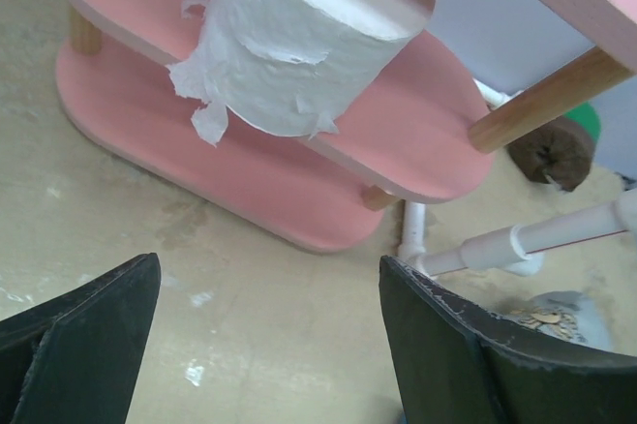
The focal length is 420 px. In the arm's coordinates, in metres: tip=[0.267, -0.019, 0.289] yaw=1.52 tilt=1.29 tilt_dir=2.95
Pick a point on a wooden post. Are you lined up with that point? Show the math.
Wooden post: at (592, 73)
Where the gripper would land if it went straight down: (147, 333)
Error right in the picture ≈ 0.217 m
Error up in the picture ≈ 0.144 m
Picture right, in the arm's axes = (cos(yaw), sin(yaw)) = (cos(1.52), sin(1.52)) = (0.051, 0.999)
Picture up, in the arm's axes = (-sin(yaw), cos(yaw)) = (-0.999, 0.051)
Move = error right · picture right + error up · picture up = 0.217 · (0.051, 0.999) + 0.144 · (-0.999, 0.051) = (-0.133, 0.224) m
Target = tip + move = (0.267, -0.019) + (-0.133, 0.224) = (0.134, 0.205) m
Length of the move = √((-0.133)² + 0.224²) = 0.261 m
Lined up (within 0.02 m)? 0.261 ≥ 0.02, so no
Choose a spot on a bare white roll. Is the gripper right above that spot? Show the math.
Bare white roll: at (308, 24)
Where the gripper would land if it went straight down: (147, 333)
Error right in the picture ≈ 0.015 m
Error up in the picture ≈ 0.114 m
Picture right, in the arm's axes = (cos(yaw), sin(yaw)) = (cos(1.52), sin(1.52)) = (0.051, 0.999)
Picture up, in the arm's axes = (-sin(yaw), cos(yaw)) = (-0.999, 0.051)
Move = error right · picture right + error up · picture up = 0.015 · (0.051, 0.999) + 0.114 · (-0.999, 0.051) = (-0.113, 0.021) m
Target = tip + move = (0.267, -0.019) + (-0.113, 0.021) = (0.154, 0.002) m
Length of the move = √((-0.113)² + 0.021²) = 0.115 m
Lined up (within 0.02 m)? 0.115 ≥ 0.02, so no
